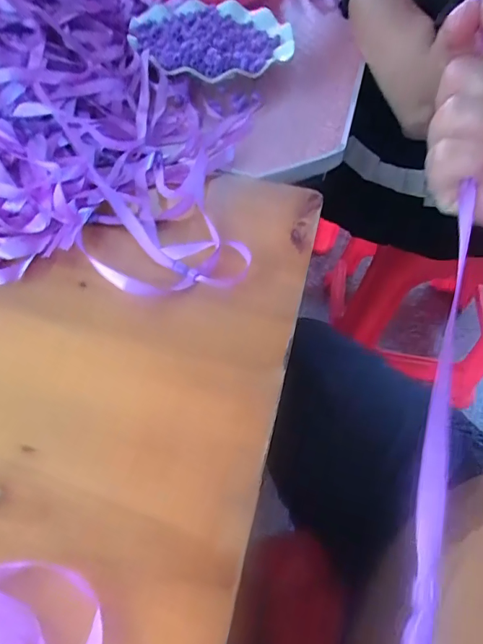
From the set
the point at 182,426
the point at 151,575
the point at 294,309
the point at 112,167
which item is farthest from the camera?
the point at 112,167

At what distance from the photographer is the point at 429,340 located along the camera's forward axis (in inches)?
46.24

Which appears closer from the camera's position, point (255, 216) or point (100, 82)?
point (255, 216)

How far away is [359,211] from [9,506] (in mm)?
615

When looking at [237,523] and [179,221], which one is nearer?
[237,523]

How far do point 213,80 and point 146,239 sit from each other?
0.768 ft

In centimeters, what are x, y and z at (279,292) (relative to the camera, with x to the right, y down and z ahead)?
(2.6, -2.0, 30.0)

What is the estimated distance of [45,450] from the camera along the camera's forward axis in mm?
234

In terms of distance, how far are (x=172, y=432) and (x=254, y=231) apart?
0.548 feet

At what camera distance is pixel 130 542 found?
208 millimetres

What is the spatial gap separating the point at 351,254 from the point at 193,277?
3.185 feet

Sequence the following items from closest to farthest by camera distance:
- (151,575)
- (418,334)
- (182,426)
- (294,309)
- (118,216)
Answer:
(151,575), (182,426), (294,309), (118,216), (418,334)

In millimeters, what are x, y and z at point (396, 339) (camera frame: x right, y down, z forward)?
(436, 51, 1207)

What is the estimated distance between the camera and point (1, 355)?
0.262 meters

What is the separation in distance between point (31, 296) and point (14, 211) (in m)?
0.069

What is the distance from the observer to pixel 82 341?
271 mm

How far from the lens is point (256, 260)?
1.025 ft

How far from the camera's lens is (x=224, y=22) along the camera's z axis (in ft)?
1.736

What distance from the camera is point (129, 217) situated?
328 mm

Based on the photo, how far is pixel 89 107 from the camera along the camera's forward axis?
39.9cm

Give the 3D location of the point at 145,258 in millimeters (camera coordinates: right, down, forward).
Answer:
(-71, -47, 314)

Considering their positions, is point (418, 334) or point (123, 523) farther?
point (418, 334)
